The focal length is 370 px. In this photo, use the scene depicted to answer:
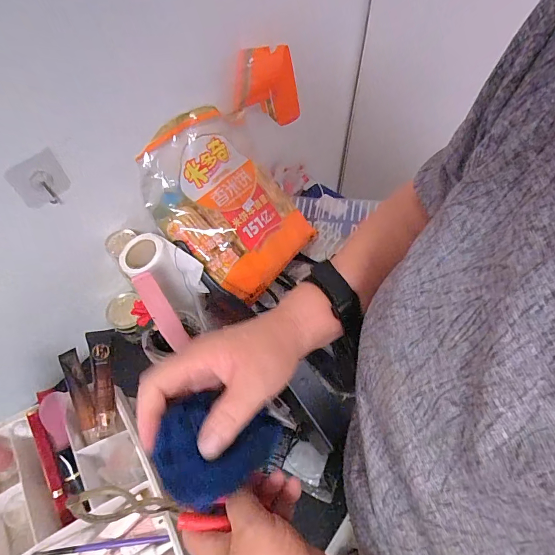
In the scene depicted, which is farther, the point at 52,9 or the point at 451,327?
the point at 52,9

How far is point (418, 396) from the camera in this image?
0.631ft

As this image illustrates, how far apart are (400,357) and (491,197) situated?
0.10m

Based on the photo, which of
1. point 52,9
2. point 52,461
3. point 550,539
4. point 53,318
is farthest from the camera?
point 53,318

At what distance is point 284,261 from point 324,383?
21.7 cm

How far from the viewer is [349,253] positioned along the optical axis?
0.73 meters

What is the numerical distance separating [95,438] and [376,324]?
1.187 ft

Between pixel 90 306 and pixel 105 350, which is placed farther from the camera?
pixel 90 306

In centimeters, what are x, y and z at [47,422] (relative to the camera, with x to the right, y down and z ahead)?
(-25.0, 15.8, 40.2)

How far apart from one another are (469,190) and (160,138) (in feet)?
1.48

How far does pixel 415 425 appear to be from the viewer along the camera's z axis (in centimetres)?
19.4

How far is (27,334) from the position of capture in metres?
0.61

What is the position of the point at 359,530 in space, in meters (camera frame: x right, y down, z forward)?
(0.065, 0.202, 0.296)

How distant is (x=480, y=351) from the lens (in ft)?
0.55

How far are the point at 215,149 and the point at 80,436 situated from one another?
1.446 feet

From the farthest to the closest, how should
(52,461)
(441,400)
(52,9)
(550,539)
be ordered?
(52,461), (52,9), (441,400), (550,539)

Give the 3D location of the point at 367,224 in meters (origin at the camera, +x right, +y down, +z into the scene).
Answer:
(0.177, -0.104, 0.722)

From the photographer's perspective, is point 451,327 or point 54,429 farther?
point 54,429

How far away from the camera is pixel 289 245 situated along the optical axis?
641mm

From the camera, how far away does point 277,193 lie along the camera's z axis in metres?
0.66

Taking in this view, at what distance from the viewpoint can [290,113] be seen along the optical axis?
27.01 inches

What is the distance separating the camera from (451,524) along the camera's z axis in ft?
0.58

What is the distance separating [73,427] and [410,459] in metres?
0.38
